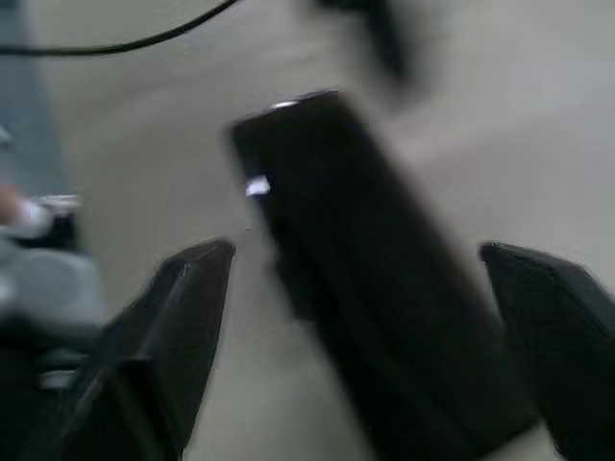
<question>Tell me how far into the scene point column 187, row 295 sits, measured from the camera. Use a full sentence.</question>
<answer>Relative to the camera, point column 187, row 295 sits at a depth of 7.0 centimeters.</answer>
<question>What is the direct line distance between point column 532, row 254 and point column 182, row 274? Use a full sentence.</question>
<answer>In the real scene, point column 532, row 254 and point column 182, row 274 are separated by 7.3 centimeters, point to point.</answer>
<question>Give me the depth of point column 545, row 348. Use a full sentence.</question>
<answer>The z-distance from the camera to point column 545, row 348 is 7.4 centimeters.</answer>
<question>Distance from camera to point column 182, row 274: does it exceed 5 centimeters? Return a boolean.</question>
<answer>True</answer>
